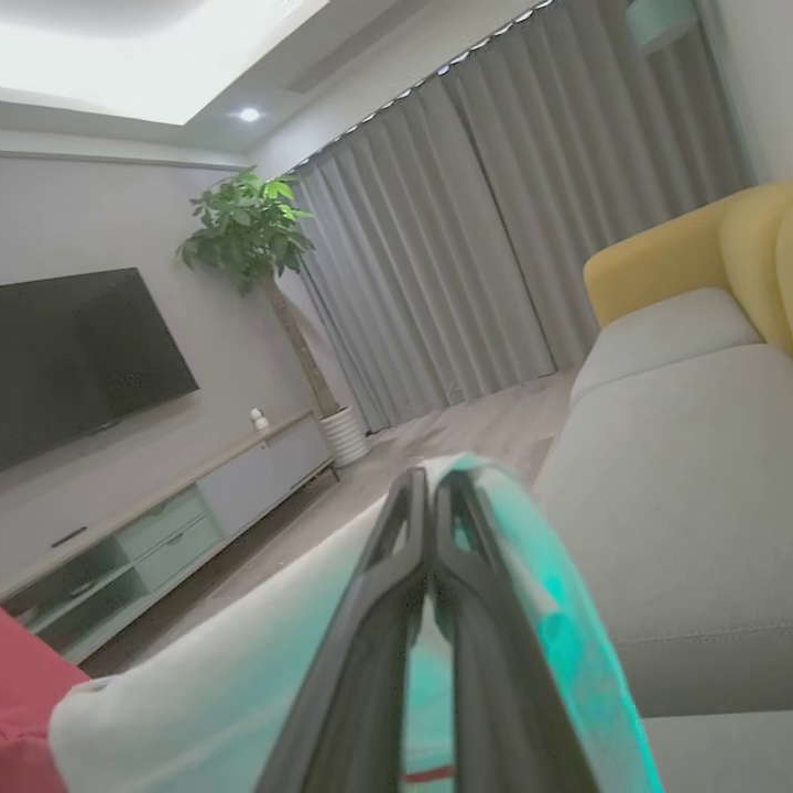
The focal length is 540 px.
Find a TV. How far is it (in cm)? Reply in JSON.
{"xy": [34, 359], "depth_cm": 238.2}
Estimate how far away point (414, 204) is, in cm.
386.0
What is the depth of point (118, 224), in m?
3.02
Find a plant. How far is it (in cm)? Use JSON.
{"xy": [250, 243], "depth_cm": 348.6}
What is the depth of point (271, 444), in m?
3.08
